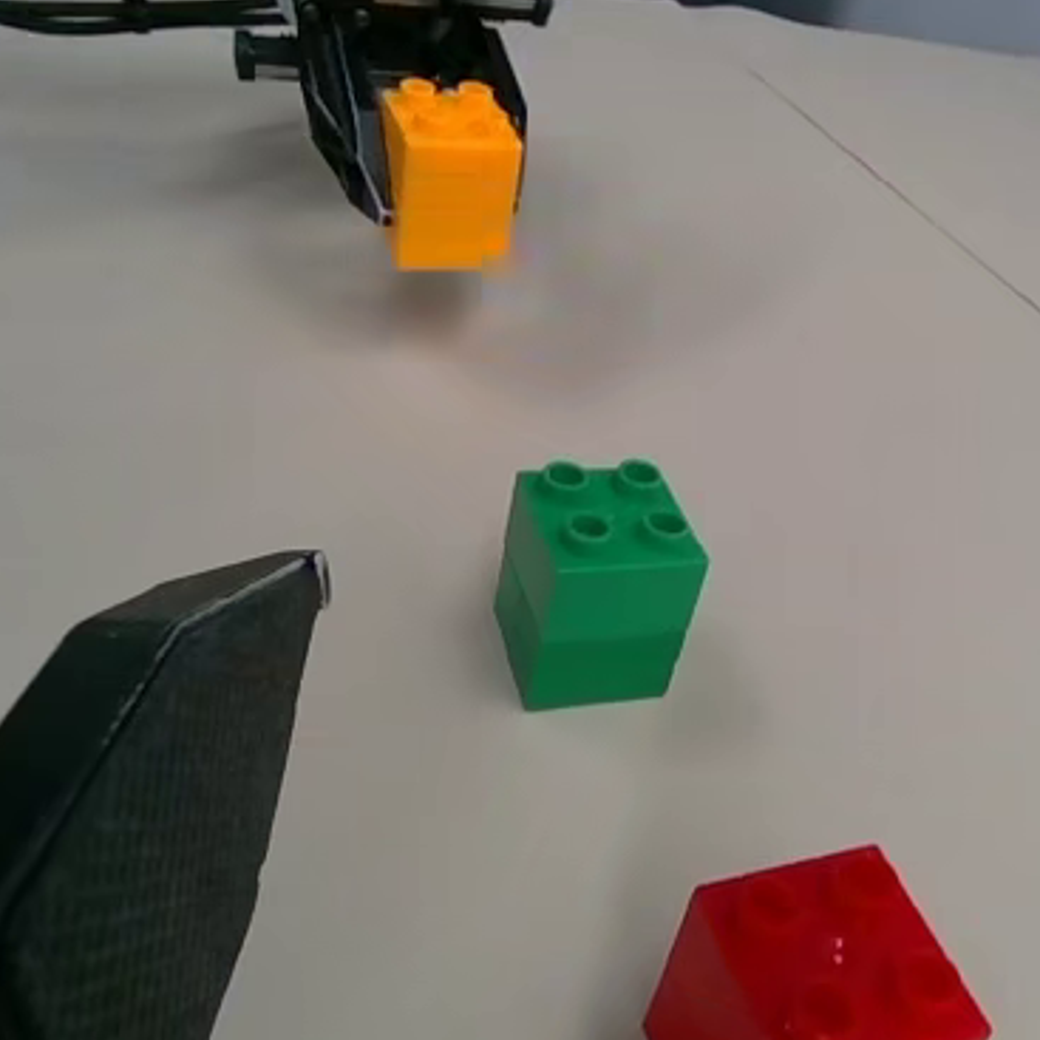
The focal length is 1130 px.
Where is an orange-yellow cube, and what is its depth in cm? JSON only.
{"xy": [451, 143], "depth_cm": 27.8}
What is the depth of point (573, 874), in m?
0.197
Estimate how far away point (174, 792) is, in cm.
7.0
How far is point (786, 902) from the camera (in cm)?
15.4
